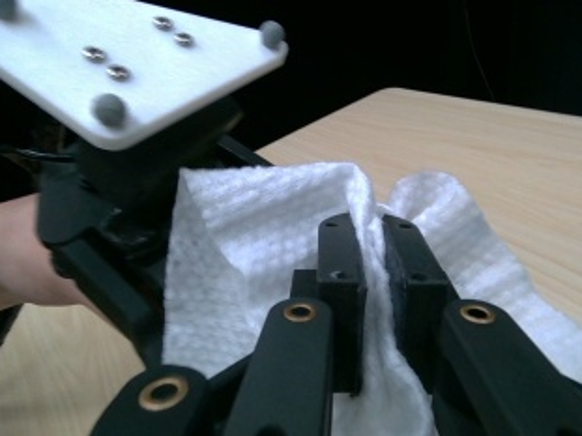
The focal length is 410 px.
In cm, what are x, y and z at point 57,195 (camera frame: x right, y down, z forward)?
(-7.6, -0.7, 13.8)

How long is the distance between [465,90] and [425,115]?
3.231 feet

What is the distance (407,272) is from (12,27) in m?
0.10

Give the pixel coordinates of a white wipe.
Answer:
[246, 246]

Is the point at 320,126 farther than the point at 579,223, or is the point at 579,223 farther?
the point at 320,126

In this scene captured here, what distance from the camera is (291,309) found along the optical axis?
0.229 feet

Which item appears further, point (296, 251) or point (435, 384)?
point (296, 251)

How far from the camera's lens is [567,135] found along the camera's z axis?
396 mm

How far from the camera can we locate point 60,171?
13.8cm

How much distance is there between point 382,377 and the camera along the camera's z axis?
7.8cm

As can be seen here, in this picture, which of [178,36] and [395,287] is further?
[178,36]

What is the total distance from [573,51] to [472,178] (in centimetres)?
119.3

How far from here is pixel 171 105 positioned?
3.73 inches

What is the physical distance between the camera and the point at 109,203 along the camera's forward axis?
0.444ft

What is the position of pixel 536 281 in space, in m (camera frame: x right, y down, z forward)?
(0.166, 0.043, 0.262)

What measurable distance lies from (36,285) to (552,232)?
0.32 meters

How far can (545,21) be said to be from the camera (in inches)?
47.46

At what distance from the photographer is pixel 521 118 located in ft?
1.48
